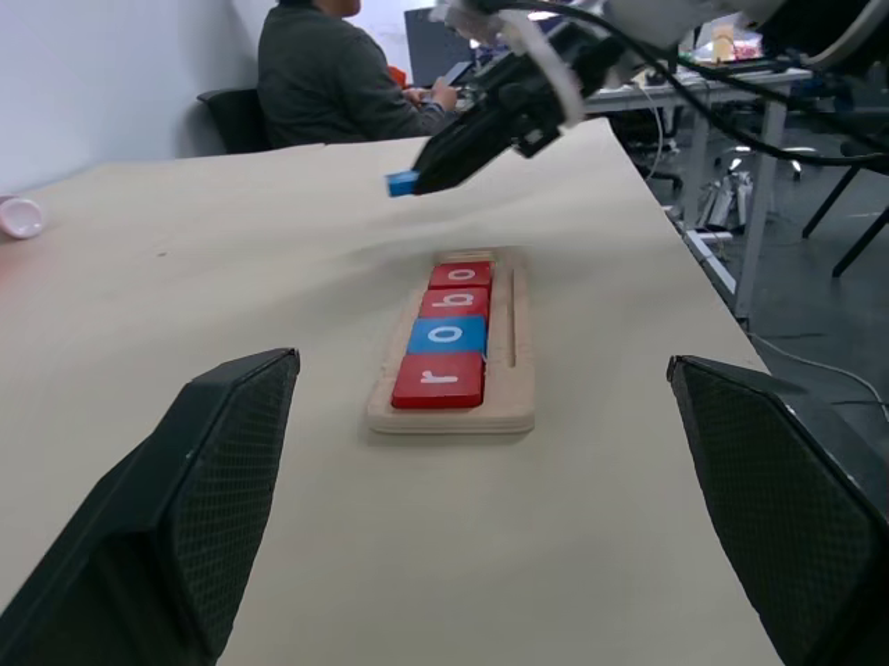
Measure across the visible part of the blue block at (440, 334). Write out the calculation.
Actual size ≈ 3.2 cm
Opposite edges: (411, 335), (485, 334)
Size in the image = √((485 − 411)² + (335 − 334)²) = 74 px
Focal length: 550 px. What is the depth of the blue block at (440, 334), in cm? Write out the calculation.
Depth = focal length × actual size ÷ size in the image = 550 × 3.2 ÷ 74 = 23.8 cm
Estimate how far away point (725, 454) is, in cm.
8.3
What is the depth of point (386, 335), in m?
0.265
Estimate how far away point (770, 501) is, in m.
0.071
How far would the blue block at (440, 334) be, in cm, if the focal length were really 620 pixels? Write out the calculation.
Depth = focal length × actual size ÷ size in the image = 620 × 3.2 ÷ 74 = 26.8 cm
